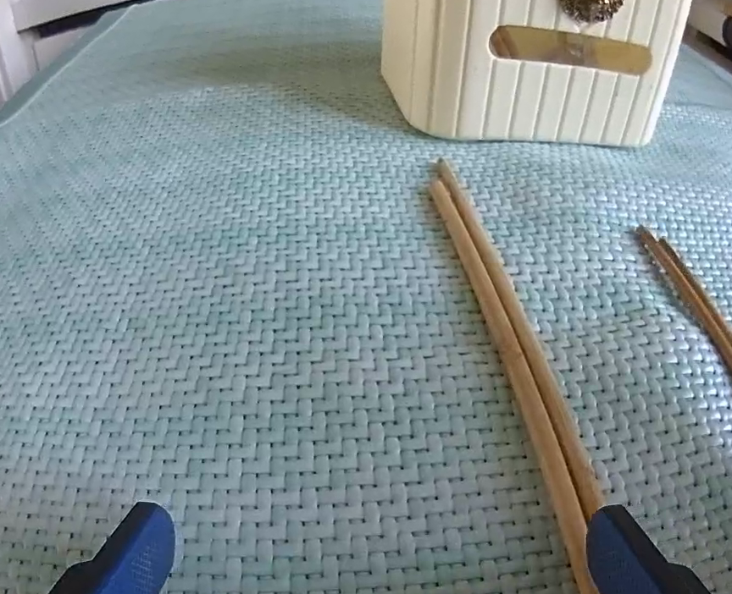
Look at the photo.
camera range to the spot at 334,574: 112 mm.
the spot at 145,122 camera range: 296 mm.
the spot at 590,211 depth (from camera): 220 mm.
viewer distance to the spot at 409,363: 161 mm.
